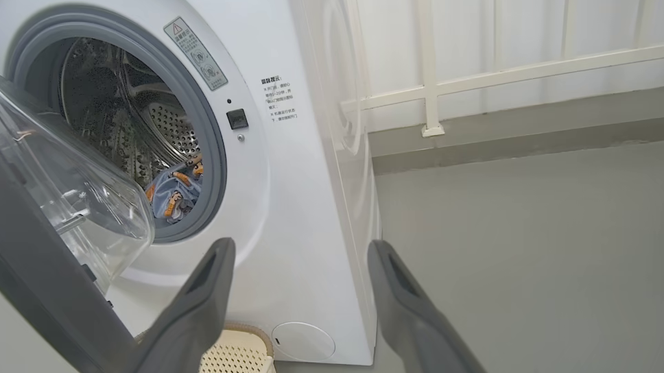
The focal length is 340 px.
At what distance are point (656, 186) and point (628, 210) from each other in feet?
0.42

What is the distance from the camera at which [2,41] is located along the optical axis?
0.34m

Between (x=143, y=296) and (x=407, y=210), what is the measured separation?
0.65 metres

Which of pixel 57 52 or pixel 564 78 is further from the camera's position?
pixel 564 78

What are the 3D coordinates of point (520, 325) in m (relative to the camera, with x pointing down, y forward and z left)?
(0.221, 0.556, -0.299)

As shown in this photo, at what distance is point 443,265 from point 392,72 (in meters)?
0.61

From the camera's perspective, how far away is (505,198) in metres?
0.87

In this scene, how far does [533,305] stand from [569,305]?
0.170 feet

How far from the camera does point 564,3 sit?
0.94 metres

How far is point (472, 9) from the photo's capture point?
95.7 centimetres

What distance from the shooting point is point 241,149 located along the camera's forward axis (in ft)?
1.28

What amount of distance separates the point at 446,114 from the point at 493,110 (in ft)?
0.48

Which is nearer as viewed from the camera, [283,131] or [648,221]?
[283,131]

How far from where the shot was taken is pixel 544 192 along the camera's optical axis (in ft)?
2.81

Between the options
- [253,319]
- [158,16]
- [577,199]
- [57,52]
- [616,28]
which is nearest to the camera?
[158,16]

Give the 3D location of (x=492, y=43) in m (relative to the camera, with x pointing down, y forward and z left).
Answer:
(-0.403, 0.998, -0.452)

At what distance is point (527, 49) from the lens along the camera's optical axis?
39.28 inches

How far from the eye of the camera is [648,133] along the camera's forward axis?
3.150ft

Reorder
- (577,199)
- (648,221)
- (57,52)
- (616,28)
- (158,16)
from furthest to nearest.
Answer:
(616,28), (577,199), (648,221), (57,52), (158,16)

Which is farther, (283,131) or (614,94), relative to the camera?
(614,94)

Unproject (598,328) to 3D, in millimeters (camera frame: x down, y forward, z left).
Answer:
(212, 526, -398)

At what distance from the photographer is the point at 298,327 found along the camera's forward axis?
19.68 inches

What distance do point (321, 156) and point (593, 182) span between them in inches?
31.61
